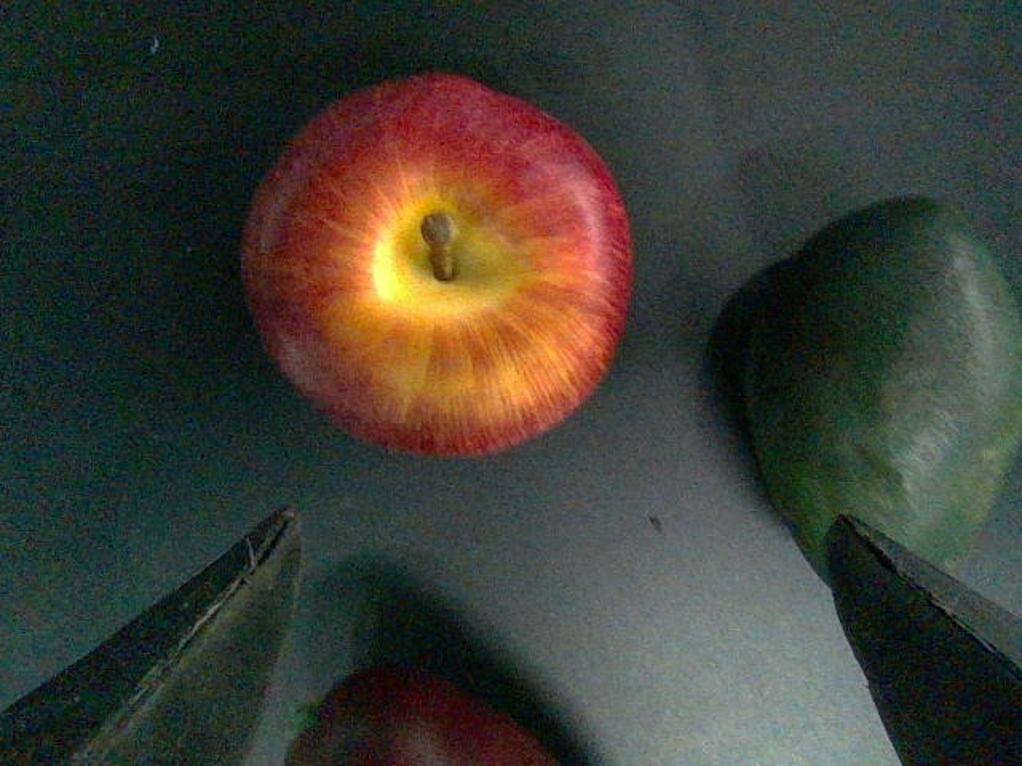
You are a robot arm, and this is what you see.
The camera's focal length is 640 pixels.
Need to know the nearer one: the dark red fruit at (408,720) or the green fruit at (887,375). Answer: the green fruit
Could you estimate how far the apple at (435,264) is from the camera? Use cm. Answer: approx. 12.3 cm
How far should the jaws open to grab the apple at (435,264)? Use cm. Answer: approx. 7.7 cm
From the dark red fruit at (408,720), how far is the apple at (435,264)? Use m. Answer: approx. 0.107 m
